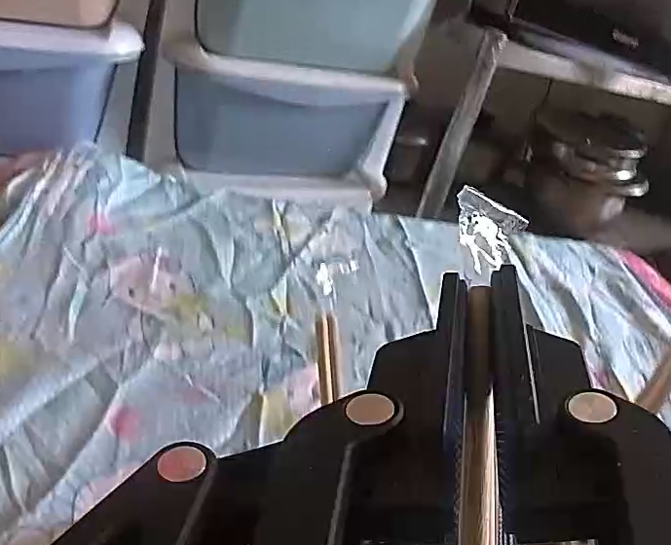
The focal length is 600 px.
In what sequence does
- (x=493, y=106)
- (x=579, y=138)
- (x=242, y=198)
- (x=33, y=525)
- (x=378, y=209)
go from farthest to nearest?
1. (x=493, y=106)
2. (x=579, y=138)
3. (x=378, y=209)
4. (x=242, y=198)
5. (x=33, y=525)

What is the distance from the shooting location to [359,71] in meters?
0.716

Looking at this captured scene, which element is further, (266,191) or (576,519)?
(266,191)

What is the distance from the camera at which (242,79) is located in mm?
648

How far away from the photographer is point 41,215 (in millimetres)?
504

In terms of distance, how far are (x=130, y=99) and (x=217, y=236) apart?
25.0 centimetres

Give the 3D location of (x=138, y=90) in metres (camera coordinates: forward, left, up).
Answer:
(0.702, 0.254, 0.213)

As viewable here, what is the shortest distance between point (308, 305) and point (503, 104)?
892 millimetres

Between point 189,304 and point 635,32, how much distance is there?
0.708 metres

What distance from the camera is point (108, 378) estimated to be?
1.338 ft

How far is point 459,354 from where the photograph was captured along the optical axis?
0.096 m

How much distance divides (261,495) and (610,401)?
0.161 feet

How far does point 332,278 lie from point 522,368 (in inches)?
19.17

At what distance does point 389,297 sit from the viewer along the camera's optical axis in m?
0.570

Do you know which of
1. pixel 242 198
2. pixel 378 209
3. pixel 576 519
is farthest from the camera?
pixel 378 209

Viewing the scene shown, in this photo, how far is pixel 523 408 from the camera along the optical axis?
0.260 ft

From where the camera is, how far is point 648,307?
0.646 m

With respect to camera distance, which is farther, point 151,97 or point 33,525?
point 151,97

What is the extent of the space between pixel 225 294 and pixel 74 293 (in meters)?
0.131

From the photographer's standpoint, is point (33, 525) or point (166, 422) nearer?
point (33, 525)

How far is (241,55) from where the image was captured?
647 millimetres

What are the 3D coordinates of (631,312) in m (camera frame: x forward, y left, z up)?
(0.635, -0.336, -0.057)

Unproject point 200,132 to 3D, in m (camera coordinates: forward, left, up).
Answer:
(0.715, 0.170, 0.164)
